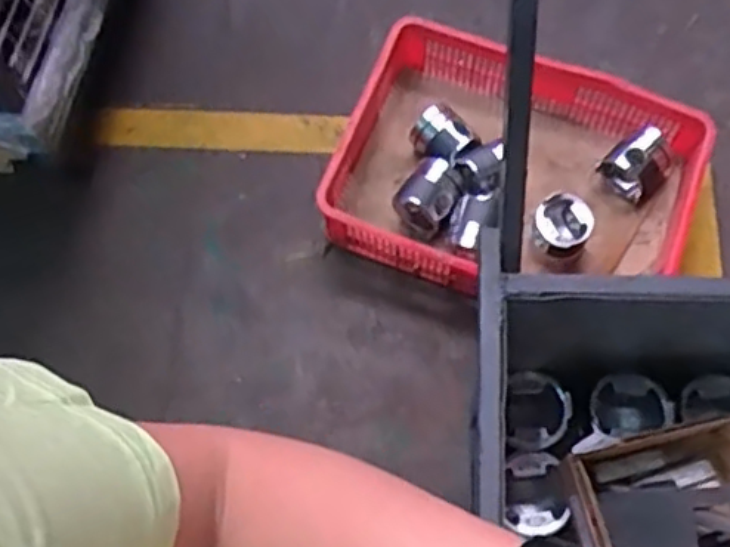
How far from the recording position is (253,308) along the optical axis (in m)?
1.532

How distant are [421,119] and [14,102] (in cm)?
67.3

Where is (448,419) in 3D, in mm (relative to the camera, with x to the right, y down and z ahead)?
(144, 251, 1438)

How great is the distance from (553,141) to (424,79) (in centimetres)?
27.7

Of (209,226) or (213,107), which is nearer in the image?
(209,226)

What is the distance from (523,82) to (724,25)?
1167 millimetres

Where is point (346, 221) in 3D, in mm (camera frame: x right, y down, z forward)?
(-31, -90, 1425)

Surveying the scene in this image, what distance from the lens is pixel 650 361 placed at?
100.1cm

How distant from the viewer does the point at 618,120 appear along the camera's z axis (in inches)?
60.59

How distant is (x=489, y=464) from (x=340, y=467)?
42.3 cm

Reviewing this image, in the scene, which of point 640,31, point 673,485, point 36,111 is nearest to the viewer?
point 673,485

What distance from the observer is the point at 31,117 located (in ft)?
4.310

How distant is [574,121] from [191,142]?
0.749 metres

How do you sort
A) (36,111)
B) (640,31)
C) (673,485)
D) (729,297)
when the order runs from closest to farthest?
(729,297), (673,485), (36,111), (640,31)

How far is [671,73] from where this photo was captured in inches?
70.25

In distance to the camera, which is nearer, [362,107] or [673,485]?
[673,485]

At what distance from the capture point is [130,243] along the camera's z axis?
5.160ft

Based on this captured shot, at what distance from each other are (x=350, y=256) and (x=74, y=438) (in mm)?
1225

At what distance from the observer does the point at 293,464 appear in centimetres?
36.0

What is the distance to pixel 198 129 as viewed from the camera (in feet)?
5.564

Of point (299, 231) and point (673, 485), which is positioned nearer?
point (673, 485)

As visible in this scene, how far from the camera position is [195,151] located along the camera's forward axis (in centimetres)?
165.5

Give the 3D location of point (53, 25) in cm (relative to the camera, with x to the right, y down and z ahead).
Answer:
(-51.1, -40.8, 139.9)
